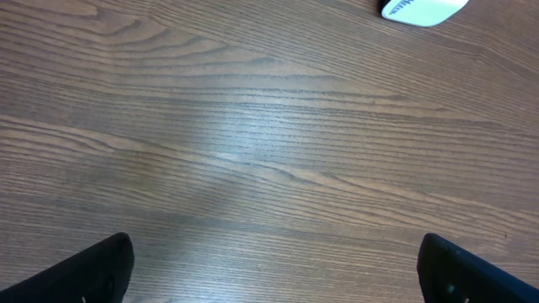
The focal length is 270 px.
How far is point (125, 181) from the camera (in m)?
0.279
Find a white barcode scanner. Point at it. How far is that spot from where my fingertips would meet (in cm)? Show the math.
Where the fingertips would meet: at (267, 248), depth ≈ 9.5 cm
White barcode scanner: at (422, 13), depth ≈ 32.8 cm
Ahead = object depth − fingertip depth = 32.8 − 9.5 = 23.3 cm
Right of the fingertips ≈ 18.5 cm
Down from the fingertips ≈ -20.2 cm
Distance = √(ahead² + right² + down²) = √(23.3² + 18.5² + (-20.2)²) = 36.0 cm
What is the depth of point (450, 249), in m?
0.078
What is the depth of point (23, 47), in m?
0.255
